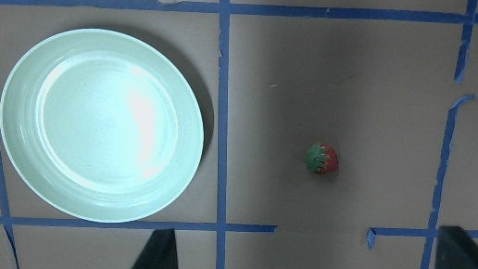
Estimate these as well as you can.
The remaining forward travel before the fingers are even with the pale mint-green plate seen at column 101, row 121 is 0.282 metres.
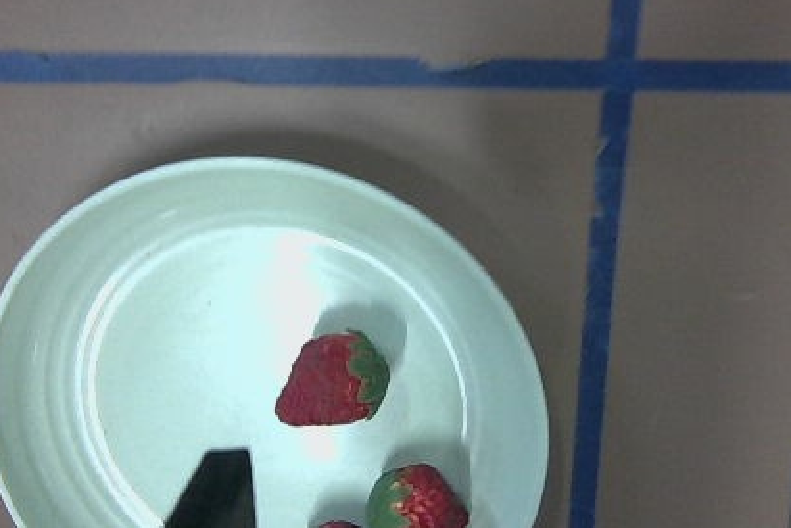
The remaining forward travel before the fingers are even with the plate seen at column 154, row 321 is 0.153 metres.
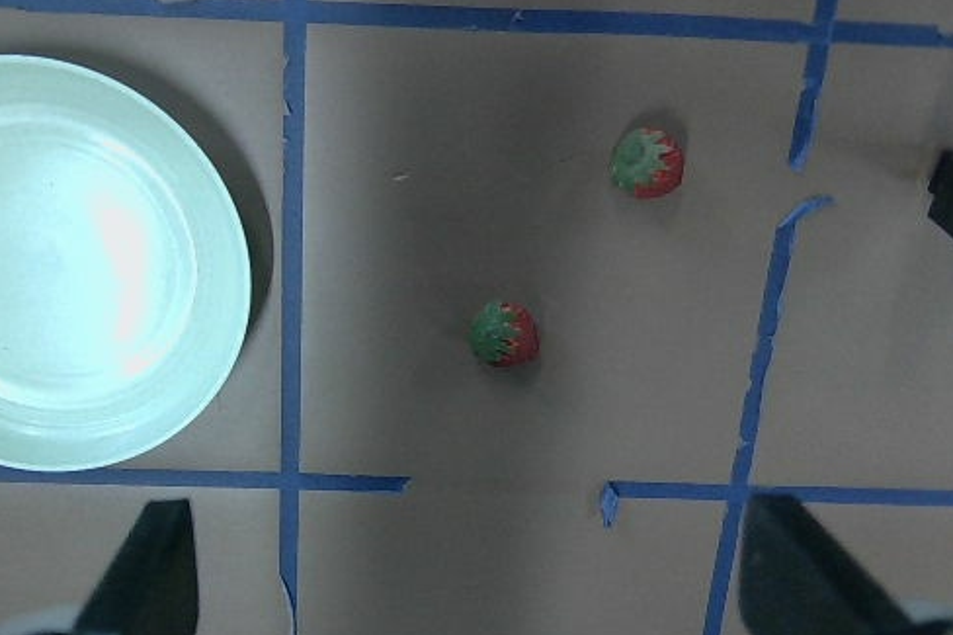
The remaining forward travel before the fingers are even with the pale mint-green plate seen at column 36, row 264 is 0.278 metres.
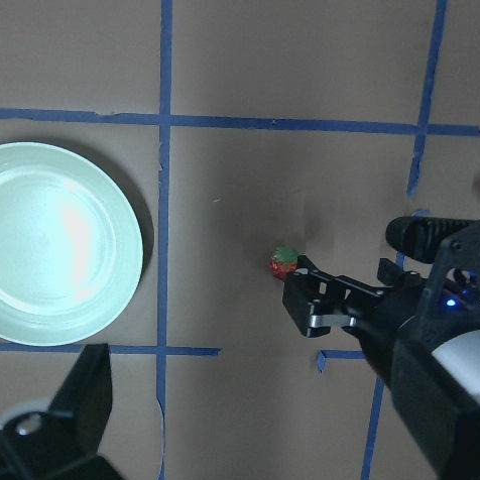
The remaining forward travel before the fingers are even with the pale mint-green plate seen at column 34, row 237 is 0.292 metres.
